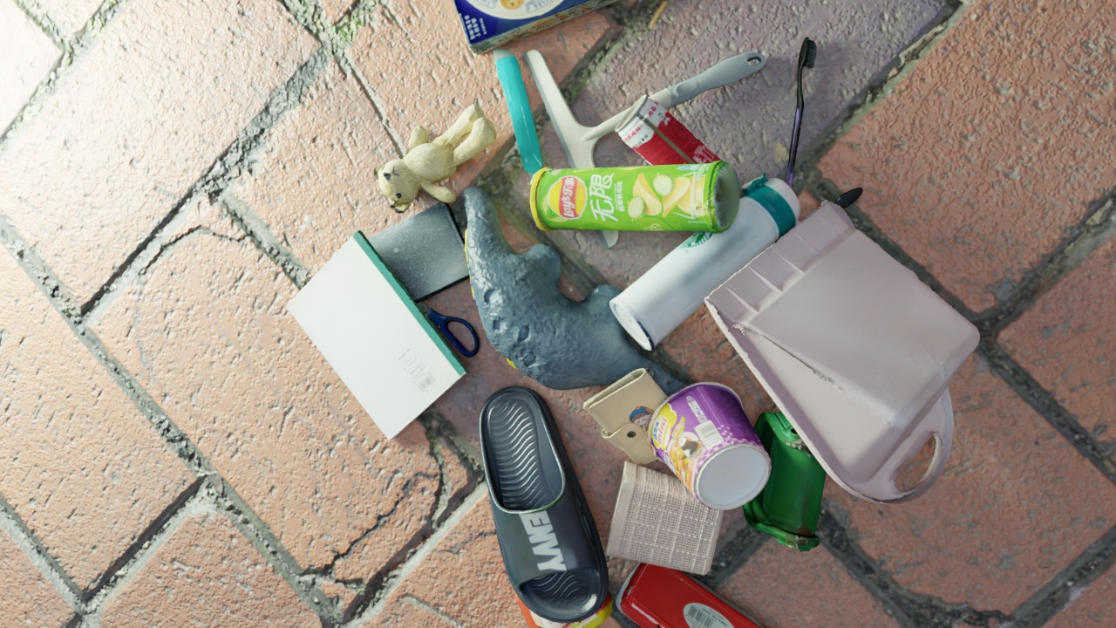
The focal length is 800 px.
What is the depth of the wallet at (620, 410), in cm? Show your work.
Edge pixels: (606, 387), (655, 460)
Physical size parallel to the image plane ≈ 9.7 cm
Apparent size = sqrt((655 - 606)^2 + (460 - 387)^2) = 88 px
Distance = focal length * physical size / apparent size = 800 * 9.7 / 88 = 88.2 cm
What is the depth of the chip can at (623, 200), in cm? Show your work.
Edge pixels: (529, 196), (740, 196)
Physical size parallel to the image plane ≈ 22.1 cm
Apparent size = 740 - 529 = 211 px
Distance = focal length * physical size / apparent size = 800 * 22.1 / 211 = 83.8 cm
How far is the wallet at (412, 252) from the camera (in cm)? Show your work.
Edge pixels: (390, 271), (461, 235)
Physical size parallel to the image plane ≈ 9.4 cm
Apparent size = sqrt((461 - 390)^2 + (271 - 235)^2) = 80 px
Distance = focal length * physical size / apparent size = 800 * 9.4 / 80 = 94.0 cm
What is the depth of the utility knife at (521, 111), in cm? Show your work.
Edge pixels: (502, 49), (537, 171)
Physical size parallel to the image plane ≈ 14.7 cm
Apparent size = sqrt((537 - 502)^2 + (171 - 49)^2) = 127 px
Distance = focal length * physical size / apparent size = 800 * 14.7 / 127 = 92.6 cm
